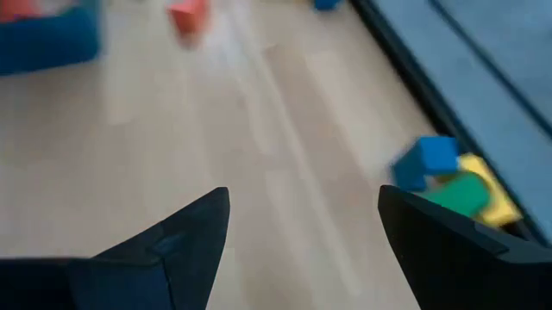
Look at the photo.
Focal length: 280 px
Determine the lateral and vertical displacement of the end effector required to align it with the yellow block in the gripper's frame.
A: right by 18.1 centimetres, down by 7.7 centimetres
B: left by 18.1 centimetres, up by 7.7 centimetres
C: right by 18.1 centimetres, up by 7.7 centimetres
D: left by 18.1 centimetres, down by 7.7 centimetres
A
